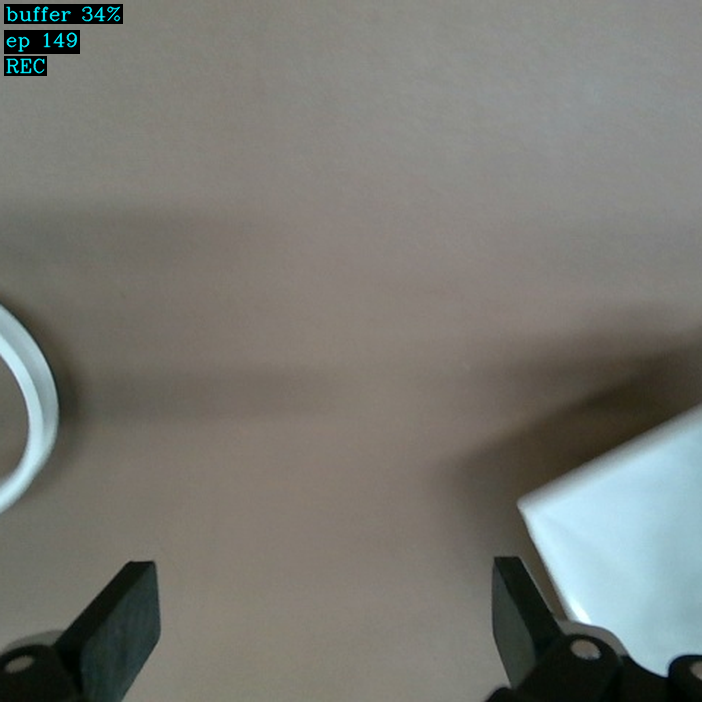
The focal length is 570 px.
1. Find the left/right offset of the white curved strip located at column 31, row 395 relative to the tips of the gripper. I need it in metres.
left by 0.180 metres
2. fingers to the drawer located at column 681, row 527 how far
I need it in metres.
0.315 metres
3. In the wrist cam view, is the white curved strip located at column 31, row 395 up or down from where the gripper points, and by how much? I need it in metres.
up by 0.027 metres
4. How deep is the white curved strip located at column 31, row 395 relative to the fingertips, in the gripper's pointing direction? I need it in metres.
0.159 metres
